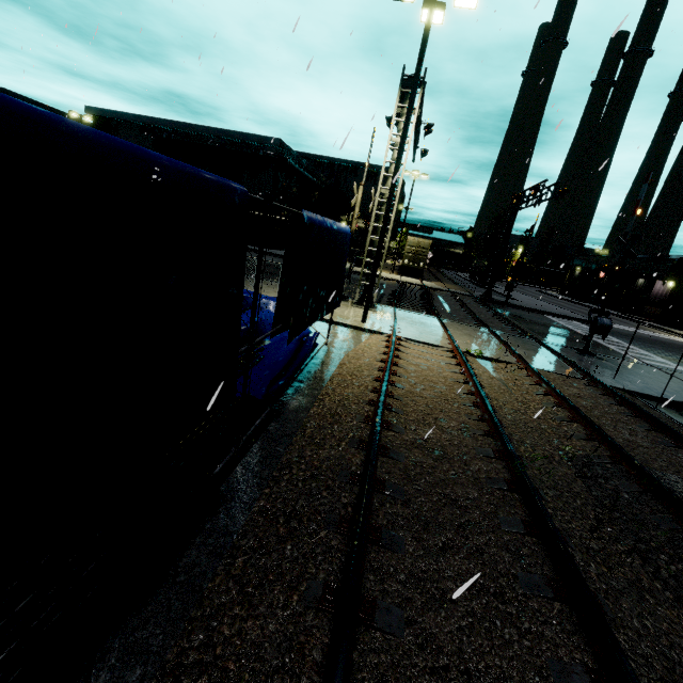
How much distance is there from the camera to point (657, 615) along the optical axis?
3312 mm

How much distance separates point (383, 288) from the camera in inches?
997

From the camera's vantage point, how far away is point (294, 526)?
11.3 ft

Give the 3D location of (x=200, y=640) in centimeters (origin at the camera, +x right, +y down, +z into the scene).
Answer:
(-101, 213, 244)

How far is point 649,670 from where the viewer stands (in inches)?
107

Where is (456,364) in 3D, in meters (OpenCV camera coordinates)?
(3.29, 0.66, 9.78)

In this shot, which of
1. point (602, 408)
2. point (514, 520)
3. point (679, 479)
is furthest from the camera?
point (602, 408)

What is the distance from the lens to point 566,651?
2756 mm

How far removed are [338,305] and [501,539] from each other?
20.1 ft

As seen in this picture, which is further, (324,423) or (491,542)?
(324,423)

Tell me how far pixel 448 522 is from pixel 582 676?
150 cm

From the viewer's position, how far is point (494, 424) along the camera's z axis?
6.18 metres

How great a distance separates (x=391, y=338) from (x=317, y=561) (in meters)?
8.35

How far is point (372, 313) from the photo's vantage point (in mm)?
14453

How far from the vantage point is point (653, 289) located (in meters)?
44.1

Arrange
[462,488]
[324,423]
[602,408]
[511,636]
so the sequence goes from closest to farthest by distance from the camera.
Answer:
[511,636] < [462,488] < [324,423] < [602,408]

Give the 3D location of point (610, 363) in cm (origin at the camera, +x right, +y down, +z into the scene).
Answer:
(1108, 90, 1404)

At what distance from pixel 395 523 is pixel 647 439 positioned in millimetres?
6892

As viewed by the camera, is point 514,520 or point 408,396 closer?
point 514,520

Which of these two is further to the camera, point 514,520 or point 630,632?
point 514,520

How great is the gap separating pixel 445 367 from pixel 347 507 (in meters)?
6.43

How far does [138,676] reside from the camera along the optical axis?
2.25m

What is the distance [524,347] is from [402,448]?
10.9 m
